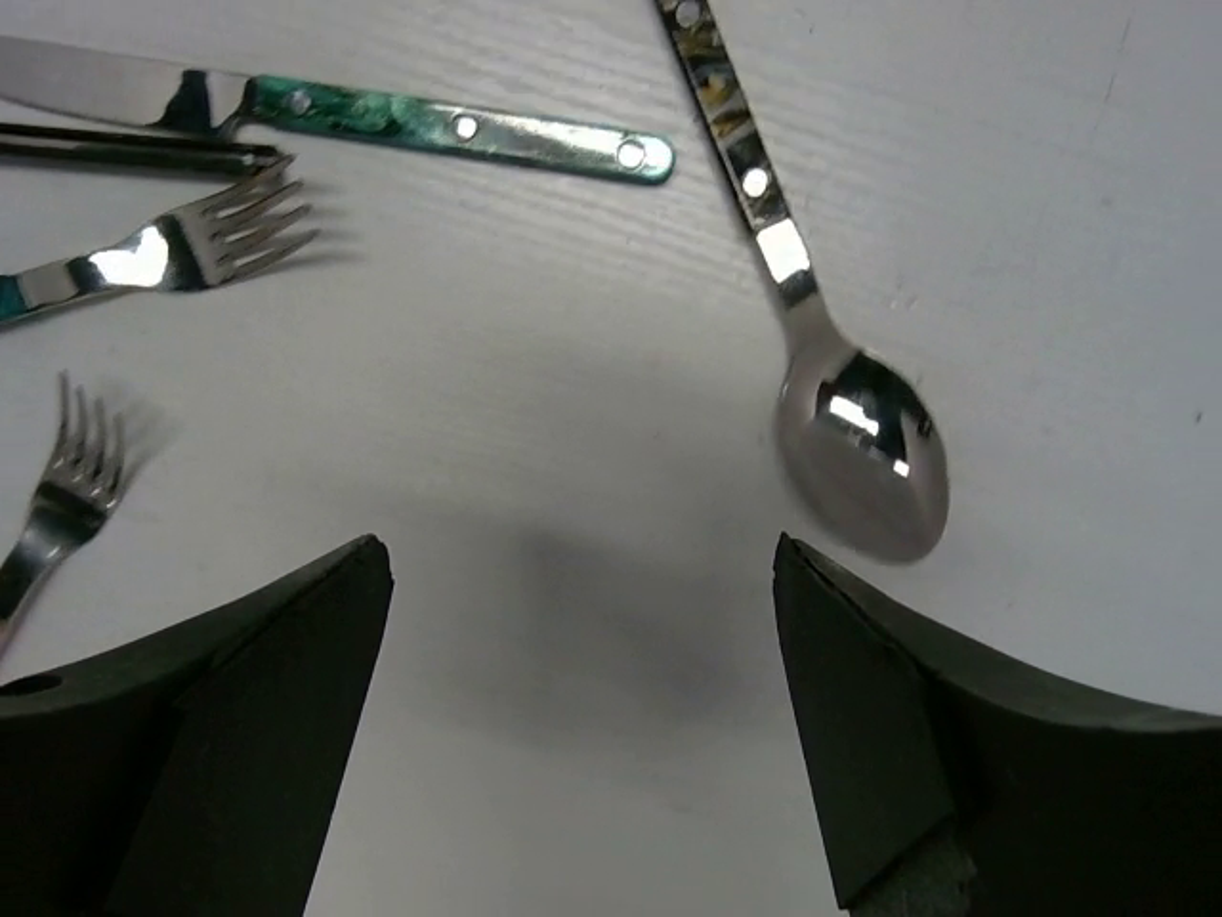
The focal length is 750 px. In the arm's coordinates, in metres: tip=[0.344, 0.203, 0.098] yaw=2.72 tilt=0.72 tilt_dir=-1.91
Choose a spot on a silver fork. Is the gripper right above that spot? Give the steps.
Silver fork: pixel (79, 491)
Spot straight below the gripper: (610, 479)
Offset right in the image ≈ -0.168 m
Offset up in the image ≈ -0.007 m
Image right, in the arm's axes = (cos(yaw), sin(yaw)) = (cos(2.72), sin(2.72)) = (-0.912, 0.409)
Image up, in the arm's axes = (-sin(yaw), cos(yaw)) = (-0.409, -0.912)
Move = offset right × image right + offset up × image up = -0.168 × (-0.912, 0.409) + (-0.007) × (-0.409, -0.912) = (0.156, -0.062) m
New position = tip + move = (0.344, 0.203) + (0.156, -0.062) = (0.500, 0.141) m
Length of the move = √(0.156² + (-0.062)²) = 0.168 m
Lined up (within 0.02 m)? 0.168 ≥ 0.02, so no
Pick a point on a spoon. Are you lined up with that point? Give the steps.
Spoon: pixel (863, 453)
Spot straight below the gripper: (610, 479)
Offset right in the image ≈ 0.070 m
Offset up in the image ≈ 0.013 m
Image right, in the arm's axes = (cos(yaw), sin(yaw)) = (cos(2.72), sin(2.72)) = (-0.912, 0.409)
Image up, in the arm's axes = (-sin(yaw), cos(yaw)) = (-0.409, -0.912)
Move = offset right × image right + offset up × image up = 0.070 × (-0.912, 0.409) + 0.013 × (-0.409, -0.912) = (-0.069, 0.017) m
New position = tip + move = (0.344, 0.203) + (-0.069, 0.017) = (0.275, 0.220) m
Length of the move = √((-0.069)² + 0.017²) = 0.071 m
Lined up (within 0.02 m)? 0.071 ≥ 0.02, so no
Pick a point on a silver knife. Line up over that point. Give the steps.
Silver knife: pixel (58, 77)
Spot straight below the gripper: (610, 479)
Offset right in the image ≈ -0.156 m
Offset up in the image ≈ 0.113 m
Image right, in the arm's axes = (cos(yaw), sin(yaw)) = (cos(2.72), sin(2.72)) = (-0.912, 0.409)
Image up, in the arm's axes = (-sin(yaw), cos(yaw)) = (-0.409, -0.912)
Move = offset right × image right + offset up × image up = -0.156 × (-0.912, 0.409) + 0.113 × (-0.409, -0.912) = (0.096, -0.167) m
New position = tip + move = (0.344, 0.203) + (0.096, -0.167) = (0.440, 0.036) m
Length of the move = √(0.096² + (-0.167)²) = 0.193 m
Lined up before the move (within 0.02 m)? 0.193 ≥ 0.02, so no
